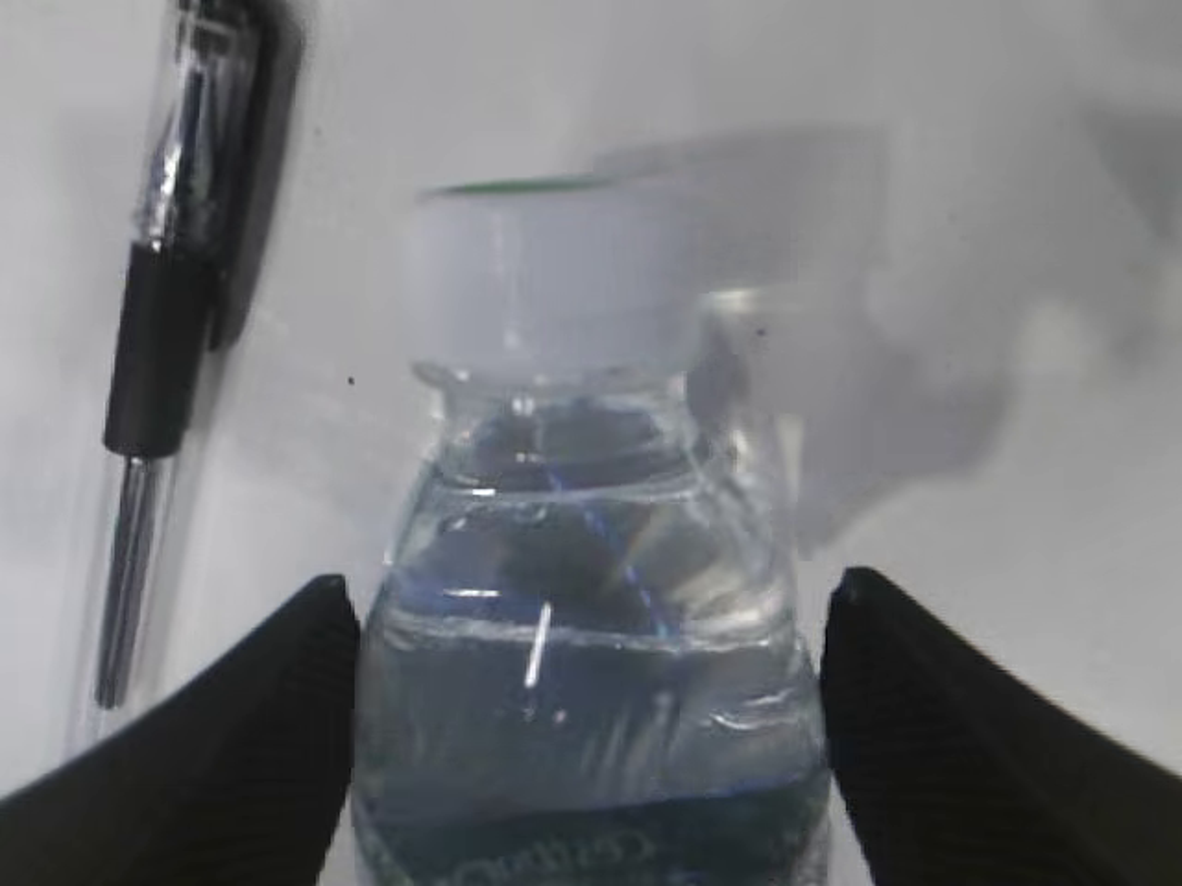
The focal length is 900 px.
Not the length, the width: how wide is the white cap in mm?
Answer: 28 mm.
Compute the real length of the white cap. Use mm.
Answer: 41 mm.
